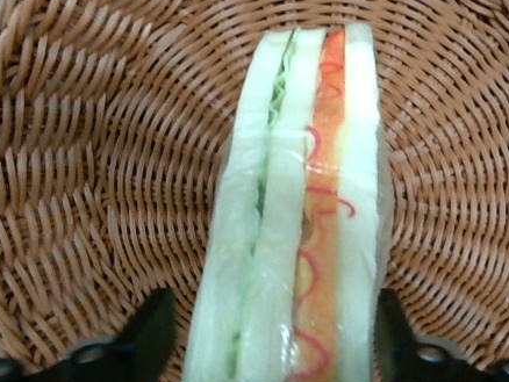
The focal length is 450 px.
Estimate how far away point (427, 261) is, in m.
0.220
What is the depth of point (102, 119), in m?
0.214
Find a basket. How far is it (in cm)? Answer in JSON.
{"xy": [77, 142], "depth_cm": 20.9}
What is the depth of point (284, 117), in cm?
15.4
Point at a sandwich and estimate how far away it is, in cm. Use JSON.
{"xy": [295, 224], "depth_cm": 13.0}
